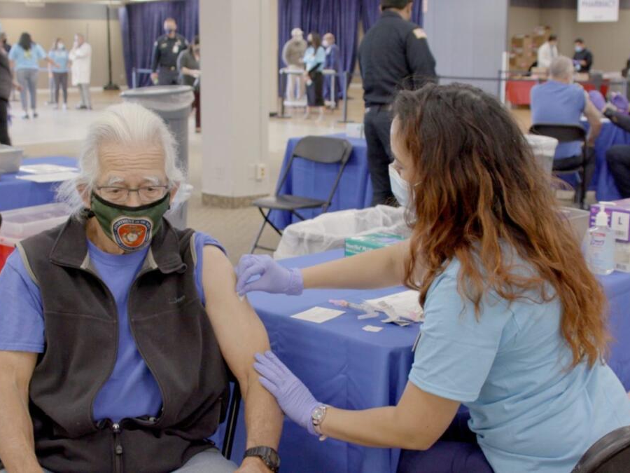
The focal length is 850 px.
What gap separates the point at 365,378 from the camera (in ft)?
5.60

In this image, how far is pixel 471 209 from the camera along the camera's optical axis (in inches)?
54.9

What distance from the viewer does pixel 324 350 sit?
5.87ft

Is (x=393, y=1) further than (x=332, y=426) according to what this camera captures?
Yes

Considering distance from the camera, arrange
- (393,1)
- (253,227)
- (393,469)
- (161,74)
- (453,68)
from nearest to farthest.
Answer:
1. (393,469)
2. (393,1)
3. (253,227)
4. (161,74)
5. (453,68)

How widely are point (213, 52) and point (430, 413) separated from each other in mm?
5529

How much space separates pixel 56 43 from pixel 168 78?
6.37m

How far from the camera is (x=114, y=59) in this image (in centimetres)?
2367

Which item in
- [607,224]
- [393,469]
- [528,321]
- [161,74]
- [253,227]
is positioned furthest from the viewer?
[161,74]

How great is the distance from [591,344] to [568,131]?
15.5ft

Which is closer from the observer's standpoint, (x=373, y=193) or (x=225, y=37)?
(x=373, y=193)

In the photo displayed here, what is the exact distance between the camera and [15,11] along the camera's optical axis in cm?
2200

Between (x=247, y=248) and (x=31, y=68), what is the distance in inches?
401

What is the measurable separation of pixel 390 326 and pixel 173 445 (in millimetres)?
515

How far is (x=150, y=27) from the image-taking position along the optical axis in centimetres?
2260

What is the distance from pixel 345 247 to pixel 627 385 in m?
0.84

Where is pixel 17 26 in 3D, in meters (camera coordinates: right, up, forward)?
(-7.70, 5.41, 22.04)

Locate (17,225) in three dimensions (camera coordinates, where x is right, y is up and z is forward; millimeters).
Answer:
(-1145, 43, 3278)

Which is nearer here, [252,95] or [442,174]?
[442,174]

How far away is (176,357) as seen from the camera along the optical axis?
1.67 m

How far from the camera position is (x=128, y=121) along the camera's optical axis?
5.59ft

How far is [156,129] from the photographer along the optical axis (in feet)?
5.66

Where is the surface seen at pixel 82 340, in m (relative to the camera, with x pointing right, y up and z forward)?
(-0.44, -0.20, 1.62)
